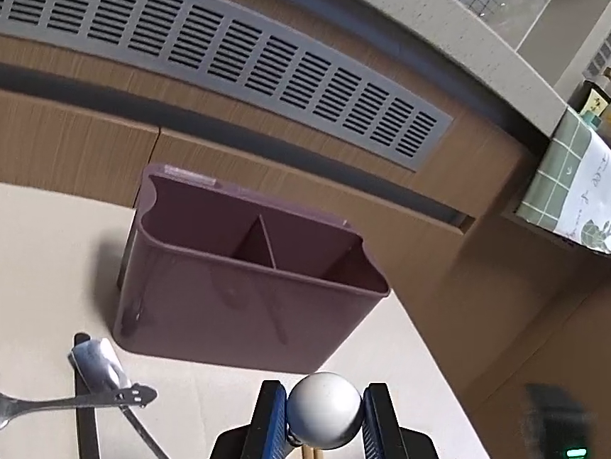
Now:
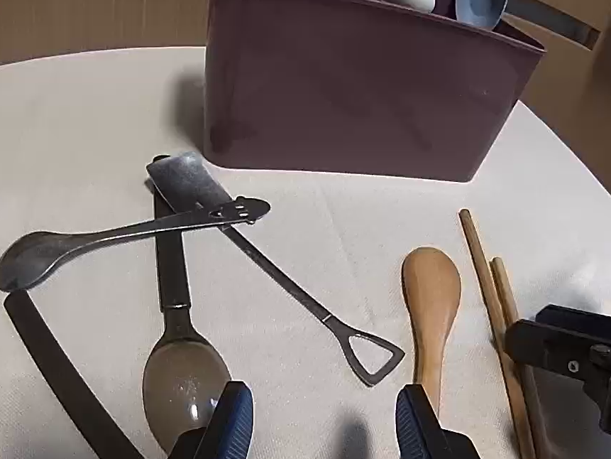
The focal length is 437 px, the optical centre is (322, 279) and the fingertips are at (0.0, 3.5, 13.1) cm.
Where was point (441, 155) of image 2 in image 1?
[296, 351]
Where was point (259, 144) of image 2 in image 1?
[157, 332]
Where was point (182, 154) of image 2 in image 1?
[97, 336]
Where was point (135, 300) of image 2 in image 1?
[63, 458]
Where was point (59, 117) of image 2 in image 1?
[1, 265]
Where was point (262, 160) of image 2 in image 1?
[157, 347]
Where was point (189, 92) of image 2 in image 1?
[107, 259]
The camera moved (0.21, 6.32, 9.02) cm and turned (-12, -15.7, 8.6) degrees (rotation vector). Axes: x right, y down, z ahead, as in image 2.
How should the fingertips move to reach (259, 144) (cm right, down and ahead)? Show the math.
In image 1: (157, 332)
Lens distortion: too large to triangulate
Depth by eye ~ 22.2 cm
Right of the camera ~ -3.3 cm
Down from the camera ~ -7.1 cm
From the fingertips = (right, down, depth) - fingertips = (-3.3, -7.1, 22.2) - (0.0, 3.5, 13.1) = (-3.3, -10.6, 9.1) cm
Between the fingers? no
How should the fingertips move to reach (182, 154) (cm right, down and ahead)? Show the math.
In image 1: (97, 336)
Lens distortion: too large to triangulate
Depth by eye ~ 21.8 cm
Right of the camera ~ -7.4 cm
Down from the camera ~ -6.6 cm
From the fingertips = (right, down, depth) - fingertips = (-7.4, -6.6, 21.8) - (0.0, 3.5, 13.1) = (-7.4, -10.1, 8.7) cm
Between the fingers? no
